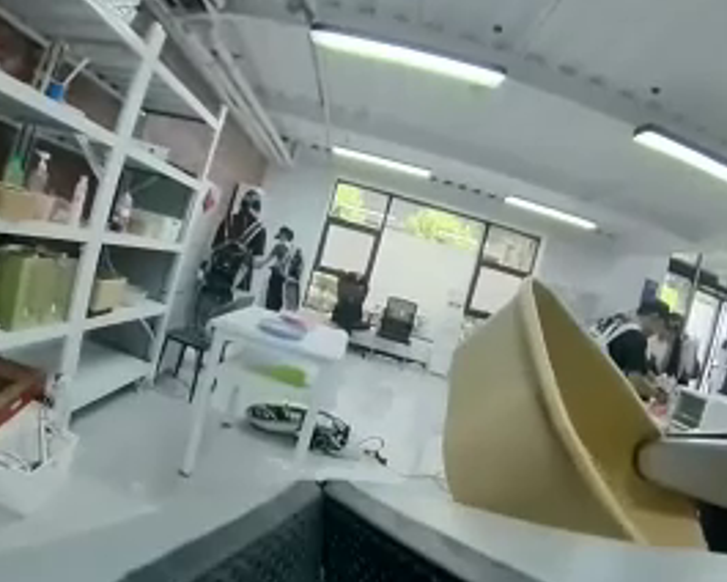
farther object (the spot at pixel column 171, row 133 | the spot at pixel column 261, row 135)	The spot at pixel column 261, row 135
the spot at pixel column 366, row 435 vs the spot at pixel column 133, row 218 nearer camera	The spot at pixel column 133, row 218
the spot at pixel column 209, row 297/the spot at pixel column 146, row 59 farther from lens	The spot at pixel column 209, row 297
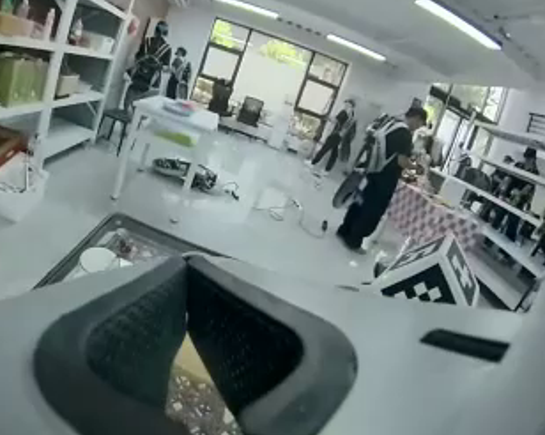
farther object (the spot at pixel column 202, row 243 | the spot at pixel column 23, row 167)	The spot at pixel column 202, row 243
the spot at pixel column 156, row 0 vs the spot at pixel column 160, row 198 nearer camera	The spot at pixel column 160, row 198
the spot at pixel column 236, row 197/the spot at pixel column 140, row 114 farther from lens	The spot at pixel column 236, row 197
